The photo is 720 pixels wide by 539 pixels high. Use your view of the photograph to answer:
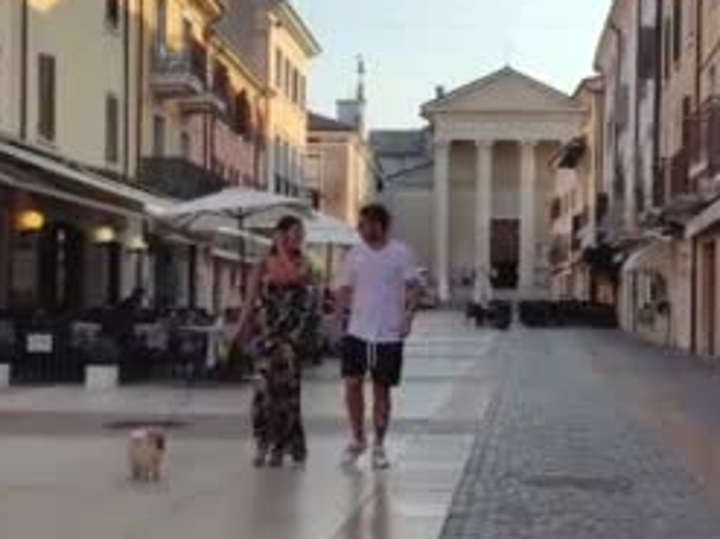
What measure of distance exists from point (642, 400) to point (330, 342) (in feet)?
26.6

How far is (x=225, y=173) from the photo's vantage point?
5020 cm

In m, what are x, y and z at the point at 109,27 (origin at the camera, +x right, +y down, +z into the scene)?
(-5.30, -5.13, 34.37)

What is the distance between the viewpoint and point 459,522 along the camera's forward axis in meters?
8.51

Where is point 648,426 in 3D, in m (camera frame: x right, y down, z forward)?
(2.63, 1.44, 14.49)

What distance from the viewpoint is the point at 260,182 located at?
5868 cm

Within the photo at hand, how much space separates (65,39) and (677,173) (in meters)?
12.5

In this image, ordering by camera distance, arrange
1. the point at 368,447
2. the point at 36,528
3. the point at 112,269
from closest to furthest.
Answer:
the point at 36,528 < the point at 368,447 < the point at 112,269

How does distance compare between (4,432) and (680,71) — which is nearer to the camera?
(4,432)

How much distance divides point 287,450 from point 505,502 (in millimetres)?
2139

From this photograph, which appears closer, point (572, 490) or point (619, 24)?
point (572, 490)

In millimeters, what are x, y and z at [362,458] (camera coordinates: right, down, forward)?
(23, 1328, 11250)

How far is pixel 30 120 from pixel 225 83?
21.9 m

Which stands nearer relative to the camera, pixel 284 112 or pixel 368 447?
pixel 368 447

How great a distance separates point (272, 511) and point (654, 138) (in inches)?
1358

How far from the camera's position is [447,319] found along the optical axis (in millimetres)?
70954

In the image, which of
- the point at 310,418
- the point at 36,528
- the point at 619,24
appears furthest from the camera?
the point at 619,24

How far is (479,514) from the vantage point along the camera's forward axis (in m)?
8.84

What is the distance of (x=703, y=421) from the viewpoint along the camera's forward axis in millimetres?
15209

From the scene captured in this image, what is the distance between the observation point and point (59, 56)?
100ft

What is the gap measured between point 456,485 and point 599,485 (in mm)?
947

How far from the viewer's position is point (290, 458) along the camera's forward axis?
11.1 metres

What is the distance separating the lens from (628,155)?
5137cm
